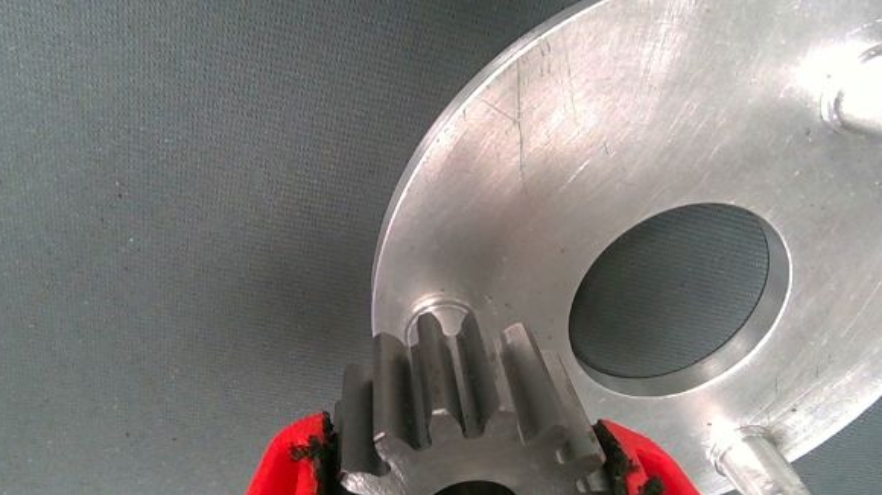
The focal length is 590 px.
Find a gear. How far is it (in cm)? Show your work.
Position in the image: (472, 457)
Edges: (340, 455), (602, 459)
Size in pixels = √((602 − 340)² + (459 − 455)²) = 262 px
Real size ≈ 3.6 cm
Depth = focal length × real size ÷ size in pixels = 590 × 3.6 ÷ 262 = 8.1 cm
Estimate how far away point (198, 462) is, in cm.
15.2
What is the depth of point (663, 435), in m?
0.15
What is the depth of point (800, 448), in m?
0.16
